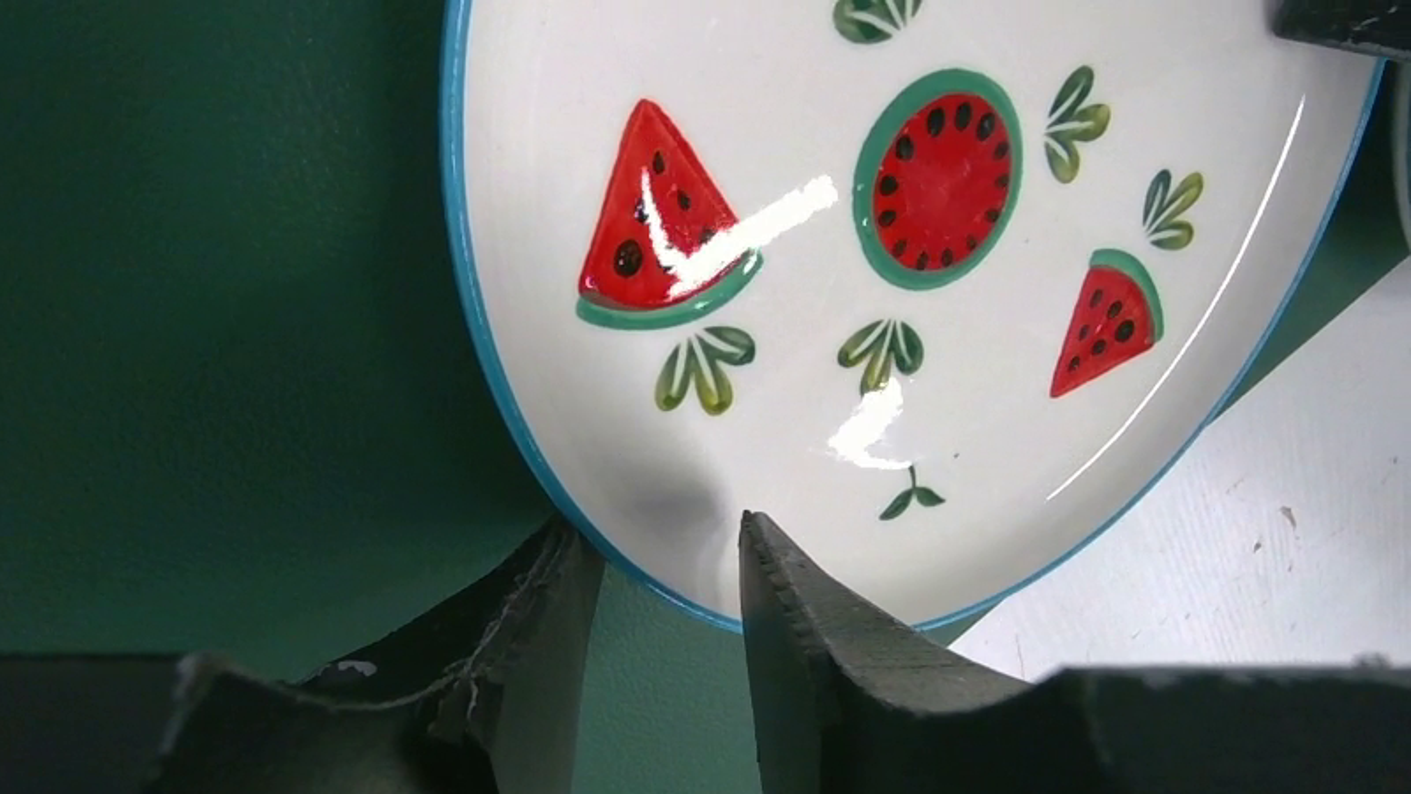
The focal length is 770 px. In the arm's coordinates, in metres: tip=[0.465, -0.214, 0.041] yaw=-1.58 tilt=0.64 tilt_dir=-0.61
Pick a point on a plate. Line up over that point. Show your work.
Plate: pixel (884, 242)
Spot straight below the gripper: (661, 517)
Gap right in the image ≈ 0.051 m
Gap up in the image ≈ 0.050 m
Image right, in the arm's axes = (cos(yaw), sin(yaw)) = (cos(-1.58), sin(-1.58)) = (-0.009, -1.000)
Image up, in the arm's axes = (-sin(yaw), cos(yaw)) = (1.000, -0.009)
Move = gap right × image right + gap up × image up = 0.051 × (-0.009, -1.000) + 0.050 × (1.000, -0.009) = (0.050, -0.051) m
Target = tip + move = (0.465, -0.214) + (0.050, -0.051) = (0.515, -0.265) m
Length of the move = √(0.050² + (-0.051)²) = 0.071 m
Lined up before the move (within 0.02 m)? 0.071 ≥ 0.02, so no
